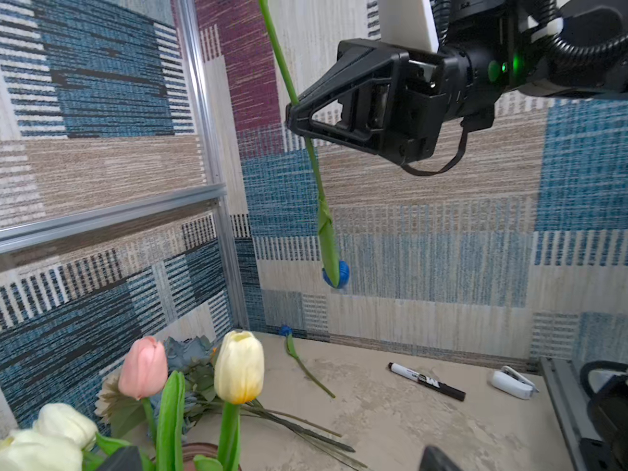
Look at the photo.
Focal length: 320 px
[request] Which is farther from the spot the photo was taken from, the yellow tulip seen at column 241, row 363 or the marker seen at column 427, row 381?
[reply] the marker
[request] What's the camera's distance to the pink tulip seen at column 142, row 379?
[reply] ~23.7 cm
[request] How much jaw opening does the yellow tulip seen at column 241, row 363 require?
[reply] ~3.1 cm
